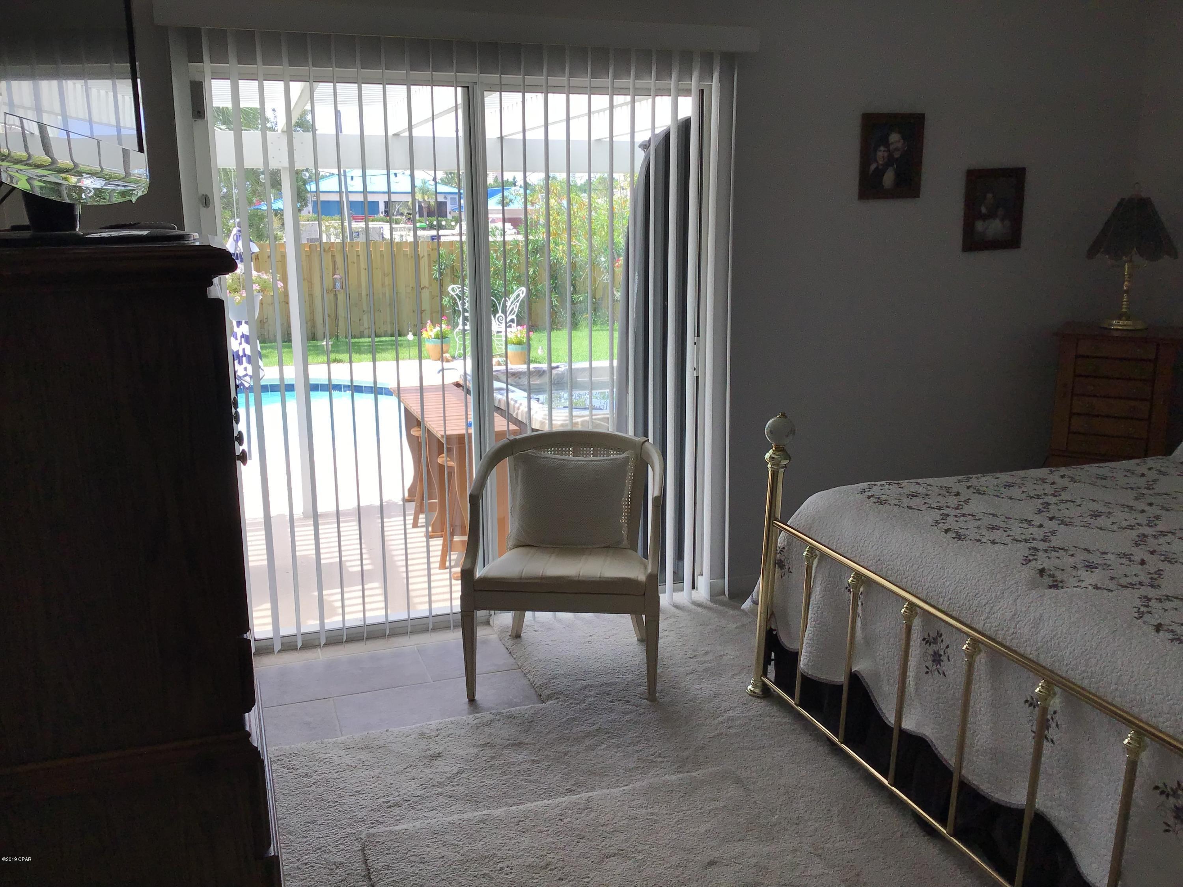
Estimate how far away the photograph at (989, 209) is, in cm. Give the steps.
Edges: (993, 168), (993, 249)
Physical span ~ 32.4 cm
Span in the image = 249 - 168 = 81 px
Focal length ~ 1060 px
Depth = focal length * physical span / span in the image = 1060 * 32.4 / 81 = 424.0 cm
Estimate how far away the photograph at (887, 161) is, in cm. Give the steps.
Edges: (890, 112), (890, 199)
Physical span ~ 32.9 cm
Span in the image = 199 - 112 = 87 px
Depth = focal length * physical span / span in the image = 1060 * 32.9 / 87 = 400.9 cm
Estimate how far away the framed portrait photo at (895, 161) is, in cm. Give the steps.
Edges: (890, 113), (890, 199)
Physical span ~ 32.8 cm
Span in the image = 199 - 113 = 86 px
Depth = focal length * physical span / span in the image = 1060 * 32.8 / 86 = 404.3 cm
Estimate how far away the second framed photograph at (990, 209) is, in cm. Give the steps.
Edges: (993, 168), (993, 249)
Physical span ~ 32.6 cm
Span in the image = 249 - 168 = 81 px
Depth = focal length * physical span / span in the image = 1060 * 32.6 / 81 = 426.6 cm
